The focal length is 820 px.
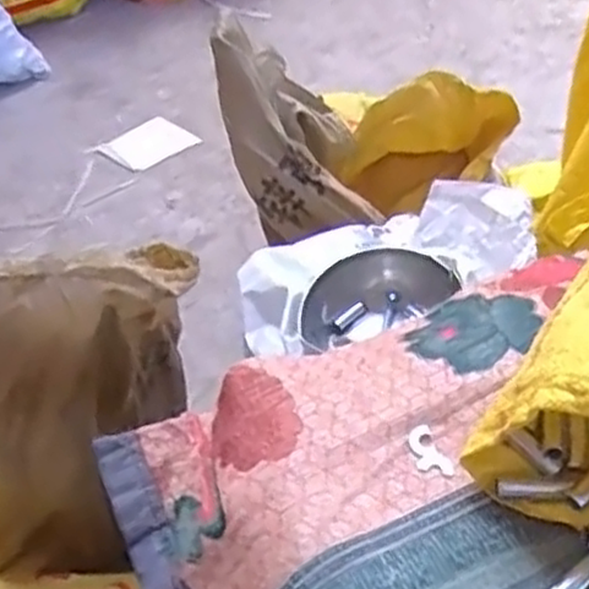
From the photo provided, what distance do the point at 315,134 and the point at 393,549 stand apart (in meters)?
0.784

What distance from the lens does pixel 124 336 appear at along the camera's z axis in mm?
655

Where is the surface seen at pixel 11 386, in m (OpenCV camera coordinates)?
(-0.216, 0.070, 0.644)

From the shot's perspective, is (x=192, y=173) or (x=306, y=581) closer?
(x=306, y=581)

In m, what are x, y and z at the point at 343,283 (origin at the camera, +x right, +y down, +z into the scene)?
(0.046, -0.010, 0.770)

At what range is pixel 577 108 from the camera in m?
1.118

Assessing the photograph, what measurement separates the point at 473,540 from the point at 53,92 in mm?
1533

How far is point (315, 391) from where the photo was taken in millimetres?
487

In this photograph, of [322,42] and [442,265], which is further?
[322,42]

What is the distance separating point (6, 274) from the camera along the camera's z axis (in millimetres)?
587

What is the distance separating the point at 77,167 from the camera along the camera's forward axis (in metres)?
1.547

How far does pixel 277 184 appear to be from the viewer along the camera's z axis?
1050mm

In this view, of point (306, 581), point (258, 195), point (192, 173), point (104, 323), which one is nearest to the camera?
point (306, 581)

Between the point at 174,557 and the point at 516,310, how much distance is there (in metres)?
0.256

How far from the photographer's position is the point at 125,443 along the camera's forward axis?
49.4cm

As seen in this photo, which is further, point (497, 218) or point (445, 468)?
point (497, 218)

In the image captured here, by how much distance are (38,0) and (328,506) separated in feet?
5.672

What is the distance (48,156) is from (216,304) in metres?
0.523

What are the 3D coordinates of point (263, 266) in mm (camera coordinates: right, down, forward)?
(-31, -29, 835)

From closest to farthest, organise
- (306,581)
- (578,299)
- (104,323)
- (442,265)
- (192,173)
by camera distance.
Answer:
(306,581)
(578,299)
(104,323)
(442,265)
(192,173)

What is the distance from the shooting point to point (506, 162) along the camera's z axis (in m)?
1.464

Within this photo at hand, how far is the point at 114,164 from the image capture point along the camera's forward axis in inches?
59.86

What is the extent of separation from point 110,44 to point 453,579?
1.675 metres
